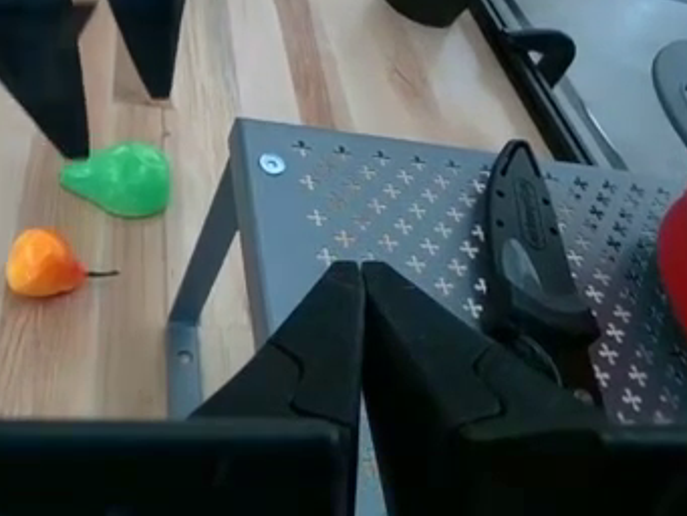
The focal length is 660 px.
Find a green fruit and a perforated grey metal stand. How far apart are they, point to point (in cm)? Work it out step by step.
Green fruit: at (117, 180), depth: about 35.9 cm
Perforated grey metal stand: at (331, 194), depth: about 22.6 cm
Gap in the image plane: about 11.1 cm
Depth gap = 35.9 - 22.6 = 13.3 cm
Distance = sqrt(gap in the image plane^2 + depth gap^2) = sqrt(11.1^2 + 13.3^2) = 17.3 cm
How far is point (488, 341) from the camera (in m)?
0.073
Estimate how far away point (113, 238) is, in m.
0.350
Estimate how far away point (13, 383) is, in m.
0.281
